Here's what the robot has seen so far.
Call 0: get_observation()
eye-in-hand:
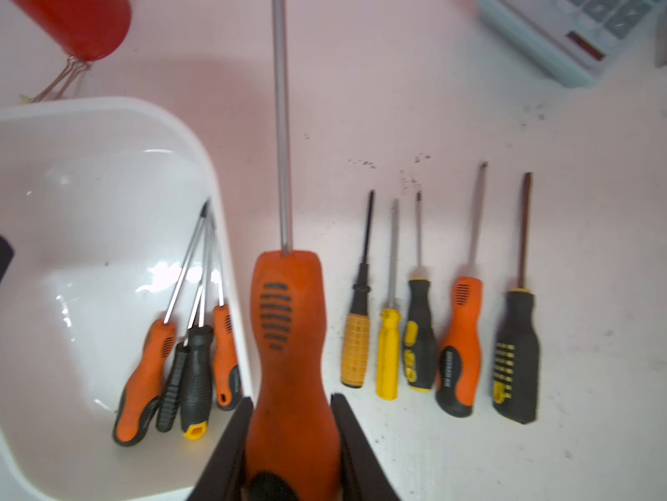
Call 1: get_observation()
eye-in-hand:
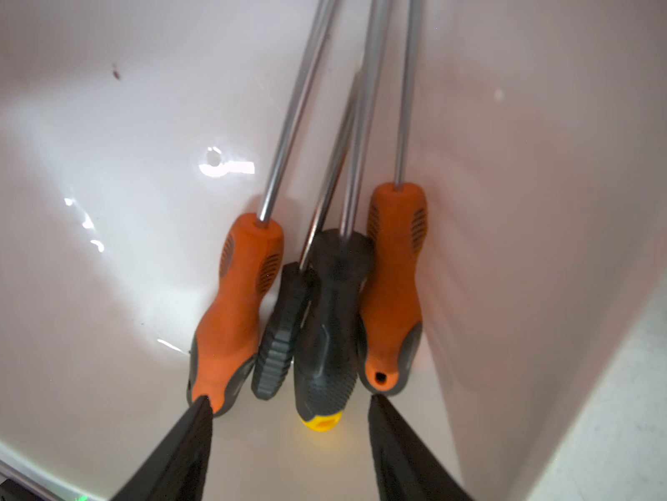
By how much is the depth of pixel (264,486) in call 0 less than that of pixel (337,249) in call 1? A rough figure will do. 0.04 metres
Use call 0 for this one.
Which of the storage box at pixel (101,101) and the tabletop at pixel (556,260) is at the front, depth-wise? the storage box
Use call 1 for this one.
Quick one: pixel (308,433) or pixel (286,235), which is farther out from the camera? pixel (308,433)
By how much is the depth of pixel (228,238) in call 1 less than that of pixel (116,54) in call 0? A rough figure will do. 0.18 metres
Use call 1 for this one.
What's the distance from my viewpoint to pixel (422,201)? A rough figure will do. 0.10 metres
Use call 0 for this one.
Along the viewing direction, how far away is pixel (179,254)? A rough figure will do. 0.23 metres
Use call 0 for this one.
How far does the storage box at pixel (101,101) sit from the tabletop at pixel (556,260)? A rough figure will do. 0.35 metres
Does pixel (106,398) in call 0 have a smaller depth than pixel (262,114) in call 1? no
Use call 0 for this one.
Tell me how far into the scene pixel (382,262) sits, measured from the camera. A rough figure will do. 0.26 metres
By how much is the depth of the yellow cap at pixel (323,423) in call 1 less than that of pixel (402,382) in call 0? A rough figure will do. 0.13 metres
